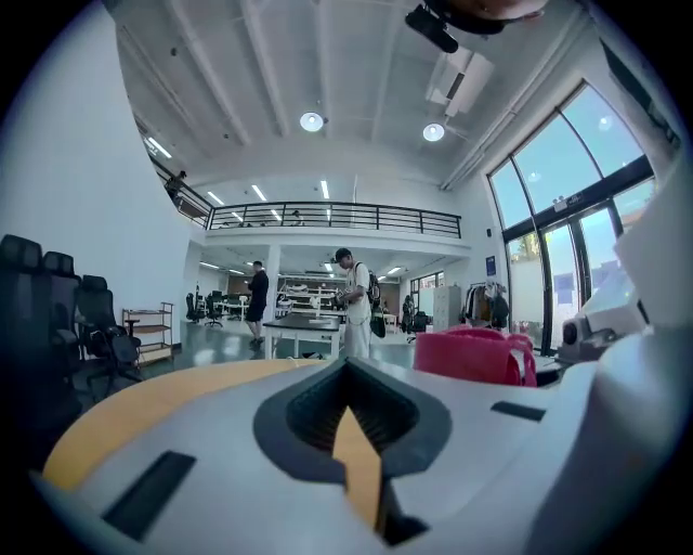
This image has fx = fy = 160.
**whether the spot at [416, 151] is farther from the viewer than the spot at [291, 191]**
No

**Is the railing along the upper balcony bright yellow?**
No, the balcony railing is black.

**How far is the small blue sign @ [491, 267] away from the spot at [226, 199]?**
A straight line from the small blue sign @ [491, 267] to the spot at [226, 199] would be 9.25 m long.

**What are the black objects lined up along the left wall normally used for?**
Sitting on

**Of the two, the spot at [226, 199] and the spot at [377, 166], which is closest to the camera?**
In this photo, of the spot at [226, 199] and the spot at [377, 166], the one closer to the camera is the spot at [377, 166].

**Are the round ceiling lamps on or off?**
On

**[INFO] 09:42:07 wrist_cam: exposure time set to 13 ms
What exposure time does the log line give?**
13 ms

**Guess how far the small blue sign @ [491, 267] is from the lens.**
The small blue sign @ [491, 267] lies at roughly 3.21 m from the camera.

